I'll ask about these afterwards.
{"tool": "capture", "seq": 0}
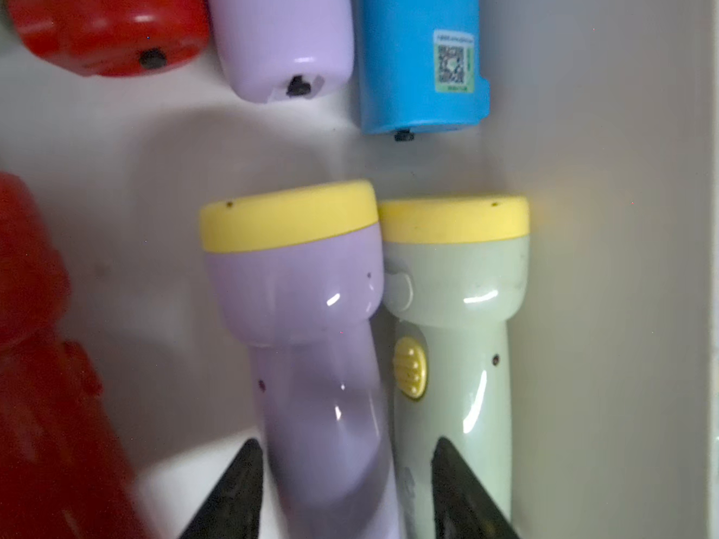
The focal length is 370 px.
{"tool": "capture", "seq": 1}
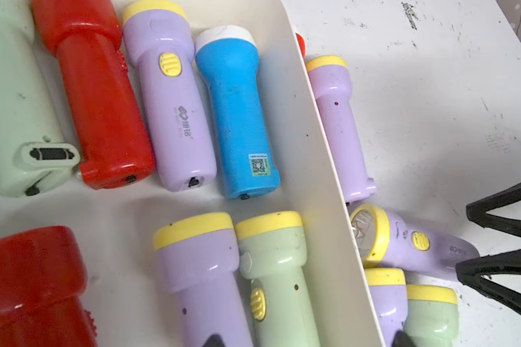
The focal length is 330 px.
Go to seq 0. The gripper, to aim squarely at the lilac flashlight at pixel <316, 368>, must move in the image up.
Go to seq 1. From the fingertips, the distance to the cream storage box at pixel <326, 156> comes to 0.12m.
